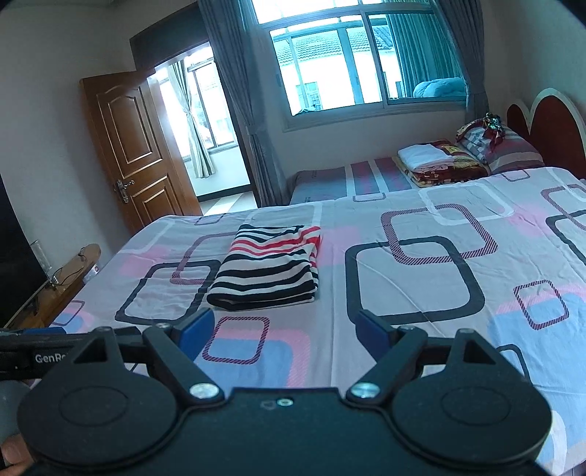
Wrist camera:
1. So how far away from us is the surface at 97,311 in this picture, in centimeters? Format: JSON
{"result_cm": 61.9}
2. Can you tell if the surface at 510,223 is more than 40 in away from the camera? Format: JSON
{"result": false}
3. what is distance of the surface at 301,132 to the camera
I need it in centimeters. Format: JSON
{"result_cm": 209.6}
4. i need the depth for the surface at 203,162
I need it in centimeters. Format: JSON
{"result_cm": 381.3}
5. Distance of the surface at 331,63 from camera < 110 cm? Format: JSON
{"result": false}
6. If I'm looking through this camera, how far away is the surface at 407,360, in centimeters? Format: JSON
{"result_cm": 6.9}
